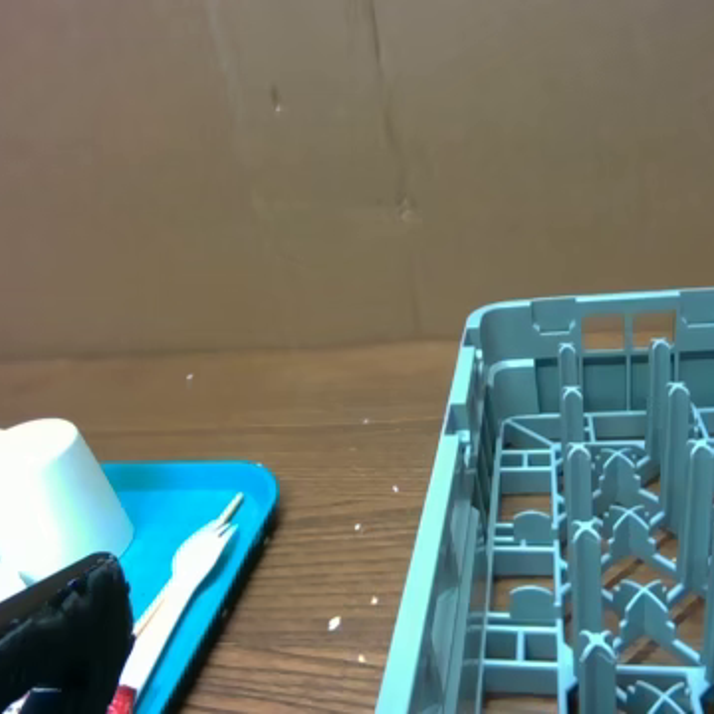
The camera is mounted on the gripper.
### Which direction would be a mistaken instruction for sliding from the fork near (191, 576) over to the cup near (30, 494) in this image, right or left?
Right

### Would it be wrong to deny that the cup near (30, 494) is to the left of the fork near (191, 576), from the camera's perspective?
Yes

